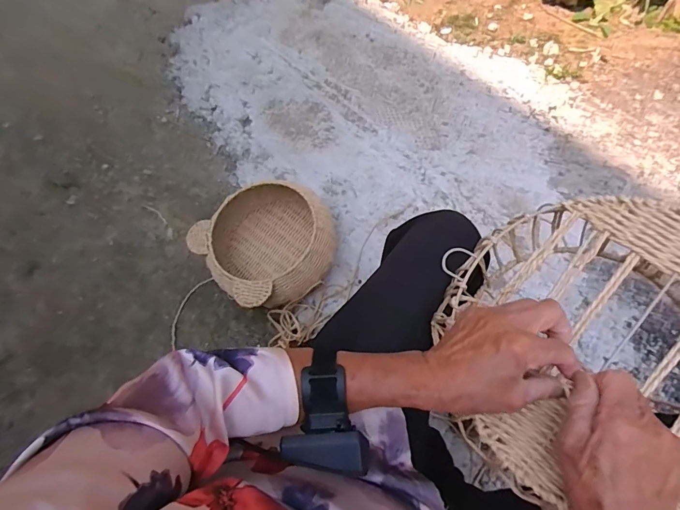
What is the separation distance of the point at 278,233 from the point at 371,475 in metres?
0.73

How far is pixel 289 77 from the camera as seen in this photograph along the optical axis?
128.8cm

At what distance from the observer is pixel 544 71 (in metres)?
1.26

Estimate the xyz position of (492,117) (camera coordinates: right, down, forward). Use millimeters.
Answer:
(462, -417, 1181)

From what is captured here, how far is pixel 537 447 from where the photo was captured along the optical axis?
1.100ft

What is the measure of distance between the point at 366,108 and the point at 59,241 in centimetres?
93.4

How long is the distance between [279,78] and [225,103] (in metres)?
0.20

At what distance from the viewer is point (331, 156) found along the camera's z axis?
1127 millimetres

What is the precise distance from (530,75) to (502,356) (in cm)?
126.7

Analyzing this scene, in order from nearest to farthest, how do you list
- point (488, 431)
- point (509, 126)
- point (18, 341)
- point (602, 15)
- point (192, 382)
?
point (192, 382) < point (488, 431) < point (18, 341) < point (509, 126) < point (602, 15)

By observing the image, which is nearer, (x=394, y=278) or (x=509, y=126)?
(x=394, y=278)

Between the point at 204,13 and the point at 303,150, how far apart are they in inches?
30.23

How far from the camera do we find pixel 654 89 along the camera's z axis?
120.4 cm

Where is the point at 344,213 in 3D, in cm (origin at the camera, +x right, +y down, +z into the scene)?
(1.2, -11.0, 102.9)

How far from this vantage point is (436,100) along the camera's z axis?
4.002ft

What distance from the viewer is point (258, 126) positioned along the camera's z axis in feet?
3.91

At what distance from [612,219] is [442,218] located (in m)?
0.17

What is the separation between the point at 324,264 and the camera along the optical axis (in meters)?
0.88

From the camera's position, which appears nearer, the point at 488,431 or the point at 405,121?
the point at 488,431

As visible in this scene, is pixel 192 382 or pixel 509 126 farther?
pixel 509 126

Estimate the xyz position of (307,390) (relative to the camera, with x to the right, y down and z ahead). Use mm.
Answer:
(-27, 110, 316)

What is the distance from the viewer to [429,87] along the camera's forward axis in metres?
1.25

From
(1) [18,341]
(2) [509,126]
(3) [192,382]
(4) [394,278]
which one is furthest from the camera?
(2) [509,126]
